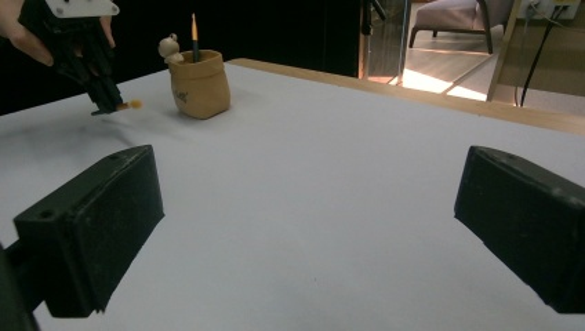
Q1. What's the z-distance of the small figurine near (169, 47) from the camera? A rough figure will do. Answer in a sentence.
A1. The camera is separated from the small figurine near (169, 47) by 388 millimetres.

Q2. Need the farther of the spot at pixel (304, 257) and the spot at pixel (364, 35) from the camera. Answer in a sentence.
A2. Between the spot at pixel (304, 257) and the spot at pixel (364, 35), the greater distance from the camera belongs to the spot at pixel (364, 35).

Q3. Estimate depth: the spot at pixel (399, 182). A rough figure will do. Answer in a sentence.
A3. The spot at pixel (399, 182) sits 256 millimetres from the camera.

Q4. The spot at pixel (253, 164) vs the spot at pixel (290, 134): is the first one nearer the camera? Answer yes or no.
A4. yes

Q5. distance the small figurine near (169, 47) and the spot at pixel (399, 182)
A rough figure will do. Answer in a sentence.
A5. The distance separating the small figurine near (169, 47) and the spot at pixel (399, 182) is roughly 330 millimetres.

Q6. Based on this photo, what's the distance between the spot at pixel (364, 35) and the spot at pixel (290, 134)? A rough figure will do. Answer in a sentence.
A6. From the spot at pixel (364, 35) to the spot at pixel (290, 134) it is 1384 millimetres.

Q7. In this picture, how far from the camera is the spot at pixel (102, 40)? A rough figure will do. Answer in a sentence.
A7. The spot at pixel (102, 40) lies at roughly 359 millimetres from the camera.

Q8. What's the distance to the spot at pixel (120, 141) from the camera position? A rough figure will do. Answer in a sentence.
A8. The camera is separated from the spot at pixel (120, 141) by 379 millimetres.

